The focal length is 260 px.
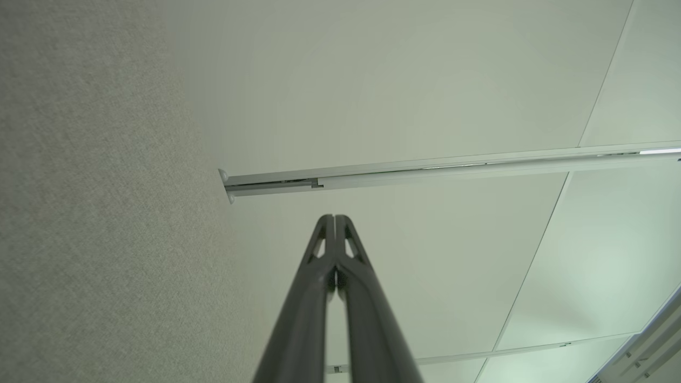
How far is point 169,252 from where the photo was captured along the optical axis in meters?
0.238

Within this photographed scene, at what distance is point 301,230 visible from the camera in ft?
2.797

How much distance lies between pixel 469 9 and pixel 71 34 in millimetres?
719

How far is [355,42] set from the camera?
2.016 feet

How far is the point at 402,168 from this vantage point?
78.5 cm

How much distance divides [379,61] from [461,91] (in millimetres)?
233

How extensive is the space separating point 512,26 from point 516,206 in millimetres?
550

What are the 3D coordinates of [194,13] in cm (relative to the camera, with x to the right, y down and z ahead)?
(-30.8, -37.7, 55.6)

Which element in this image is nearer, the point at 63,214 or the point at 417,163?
the point at 63,214

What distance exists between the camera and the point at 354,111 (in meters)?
0.691

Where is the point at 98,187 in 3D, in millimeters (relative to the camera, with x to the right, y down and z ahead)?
(-163, -3, 172)

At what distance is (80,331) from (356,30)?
2.196 feet

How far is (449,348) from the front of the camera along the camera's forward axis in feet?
3.920

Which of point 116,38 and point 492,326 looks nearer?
point 116,38

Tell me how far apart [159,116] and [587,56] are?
3.205 feet

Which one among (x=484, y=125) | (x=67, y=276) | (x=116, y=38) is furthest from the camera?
(x=484, y=125)

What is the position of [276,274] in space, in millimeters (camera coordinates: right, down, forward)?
(-227, 296, 928)

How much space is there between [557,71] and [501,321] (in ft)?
3.559

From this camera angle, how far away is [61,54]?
155mm

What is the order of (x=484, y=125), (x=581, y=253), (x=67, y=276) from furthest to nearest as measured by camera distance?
(x=581, y=253), (x=484, y=125), (x=67, y=276)

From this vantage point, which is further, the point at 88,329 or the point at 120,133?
the point at 120,133

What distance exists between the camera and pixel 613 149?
80.1cm

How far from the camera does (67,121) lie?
155 millimetres
